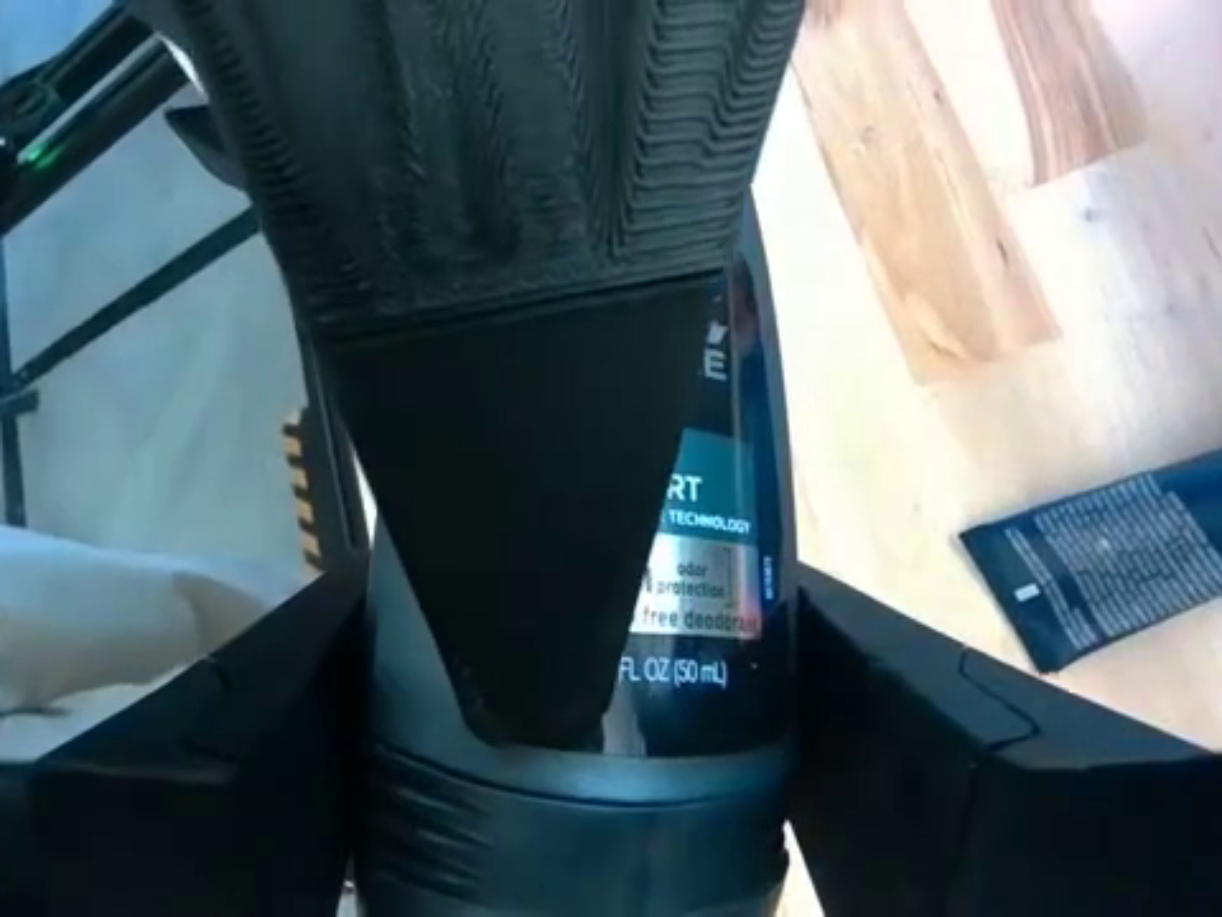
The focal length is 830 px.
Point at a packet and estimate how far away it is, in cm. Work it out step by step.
Position in the image: (1174, 548)
Endpoints: (1135, 477), (1179, 612)
Size in pixels = √((1179 − 1135)² + (612 − 477)²) = 142 px
Physical size ≈ 3.7 cm
Distance = focal length × physical size ÷ size in pixels = 830 × 3.7 ÷ 142 = 21.6 cm
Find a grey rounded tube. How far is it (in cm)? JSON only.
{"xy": [703, 548], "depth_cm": 7.2}
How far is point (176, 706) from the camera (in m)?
0.065
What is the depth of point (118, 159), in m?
1.907
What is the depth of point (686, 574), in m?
0.071
